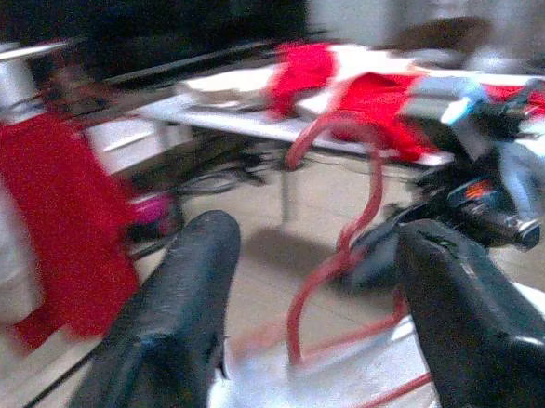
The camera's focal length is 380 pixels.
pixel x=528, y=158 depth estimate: 232 millimetres
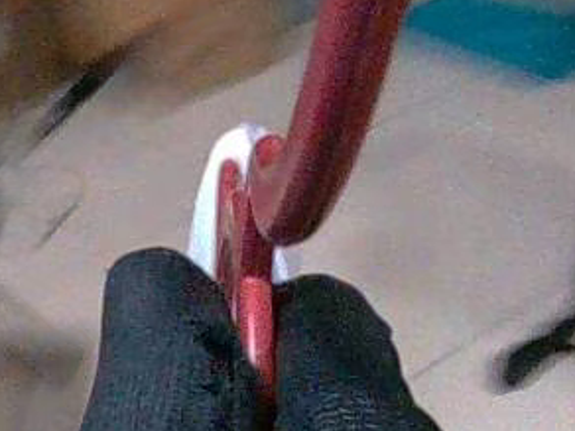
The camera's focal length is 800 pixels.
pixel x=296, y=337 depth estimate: 78 millimetres
